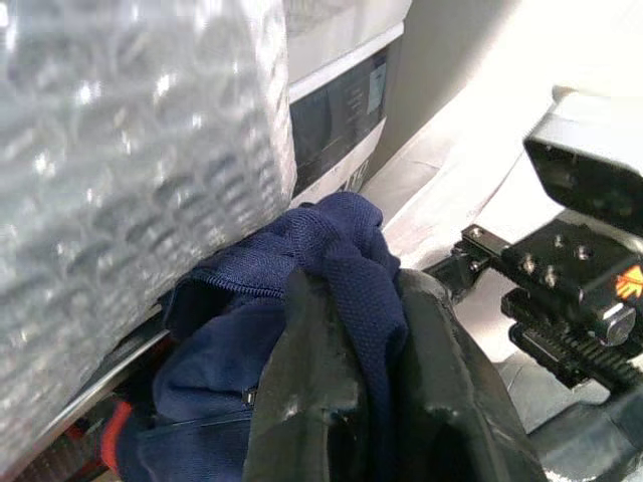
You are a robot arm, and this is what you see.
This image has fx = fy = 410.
**The navy blue garment located at column 261, row 301 — depth (mm)? Tell me briefly.**
It's roughly 106 millimeters from the lens.

**Which one is more distant from the lens: the spot at pixel column 525, row 322 or the spot at pixel column 618, row 242? Tell me briefly.**
The spot at pixel column 525, row 322 is more distant.

**Which of the two, the spot at pixel column 585, row 275 or the spot at pixel column 543, row 335, is further from the camera? Tell me briefly.**
Probably the spot at pixel column 543, row 335.

**Would you say the spot at pixel column 240, row 418 is behind the spot at pixel column 388, row 163, depth-wise, from the camera's view?**
No.

**What's the 3D distance the navy blue garment located at column 261, row 301 to the spot at pixel column 543, row 335 (mm)? Tell me briefly.**
Approximately 121 millimeters.

**Tell me how far into the scene the spot at pixel column 547, row 320 sits, measured from the camera. (Unit: mm) Tell me briefly.**
161 millimeters or so.

**What is the Euclidean distance between the spot at pixel column 618, row 242 and the spot at pixel column 525, row 322 (mm)? Tell me briefly.**
Just about 49 millimeters.

